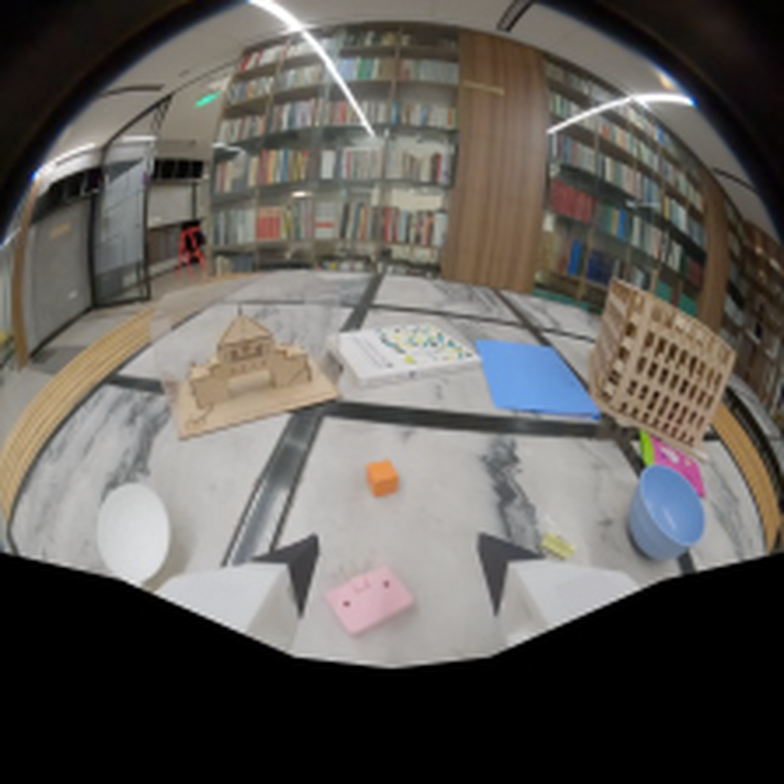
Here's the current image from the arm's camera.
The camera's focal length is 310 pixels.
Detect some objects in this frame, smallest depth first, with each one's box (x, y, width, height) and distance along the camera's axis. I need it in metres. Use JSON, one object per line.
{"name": "pink packet", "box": [326, 567, 87, 67], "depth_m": 0.214}
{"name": "orange cube", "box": [368, 462, 31, 35], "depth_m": 0.335}
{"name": "wooden castle model", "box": [172, 312, 164, 126], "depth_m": 0.445}
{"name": "blue folder", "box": [476, 340, 126, 80], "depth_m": 0.621}
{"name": "white book", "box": [332, 322, 148, 63], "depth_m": 0.638}
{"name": "white book", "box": [315, 203, 28, 35], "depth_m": 1.917}

